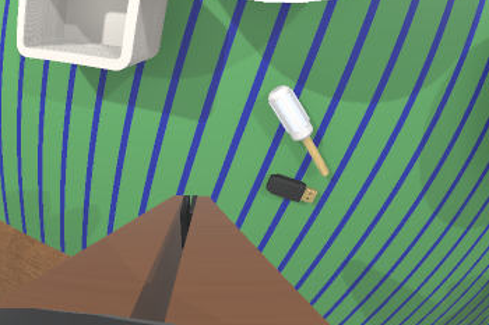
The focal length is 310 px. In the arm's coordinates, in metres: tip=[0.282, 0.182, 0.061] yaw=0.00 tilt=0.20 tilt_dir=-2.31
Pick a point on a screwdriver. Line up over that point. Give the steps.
Screwdriver: at (295, 122)
Spot straight below the gripper: (227, 112)
Gap right in the picture: about 0.051 m
Gap up in the picture: about 0.001 m
Picture right, in the arm's axes = (cos(yaw), sin(yaw)) = (cos(0.00), sin(0.00)) = (1.000, 0.000)
Picture up, in the arm's axes = (-sin(yaw), cos(yaw)) = (0.000, 1.000)
Move = gap right * picture right + gap up * picture up = 0.051 * (1.000, 0.000) + 0.001 * (0.000, 1.000) = (0.051, 0.001) m
Goal = tip + move = (0.282, 0.182) + (0.051, 0.001) = (0.333, 0.183) m
Length of the move = sqrt(0.051^2 + 0.001^2) = 0.051 m
Already lined up (within 0.02 m)? 0.051 >= 0.02, so no
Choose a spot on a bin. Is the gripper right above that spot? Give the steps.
Bin: at (91, 9)
Spot straight below the gripper: (227, 112)
Gap right in the picture: about -0.109 m
Gap up in the picture: about 0.088 m
Picture right, in the arm's axes = (cos(yaw), sin(yaw)) = (cos(0.00), sin(0.00)) = (1.000, 0.000)
Picture up, in the arm's axes = (-sin(yaw), cos(yaw)) = (0.000, 1.000)
Move = gap right * picture right + gap up * picture up = -0.109 * (1.000, 0.000) + 0.088 * (0.000, 1.000) = (-0.109, 0.088) m
Goal = tip + move = (0.282, 0.182) + (-0.109, 0.088) = (0.173, 0.270) m
Length of the move = sqrt((-0.109)^2 + 0.088^2) = 0.140 m
Lined up (within 0.02 m)? 0.140 >= 0.02, so no
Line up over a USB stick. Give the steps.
USB stick: at (289, 189)
Spot straight below the gripper: (227, 112)
Gap right in the picture: about 0.054 m
Gap up in the picture: about -0.060 m
Picture right, in the arm's axes = (cos(yaw), sin(yaw)) = (cos(0.00), sin(0.00)) = (1.000, 0.000)
Picture up, in the arm's axes = (-sin(yaw), cos(yaw)) = (0.000, 1.000)
Move = gap right * picture right + gap up * picture up = 0.054 * (1.000, 0.000) + (-0.060) * (0.000, 1.000) = (0.054, -0.060) m
Goal = tip + move = (0.282, 0.182) + (0.054, -0.060) = (0.336, 0.122) m
Length of the move = sqrt(0.054^2 + (-0.060)^2) = 0.081 m
Already lined up (within 0.02 m)? 0.081 >= 0.02, so no
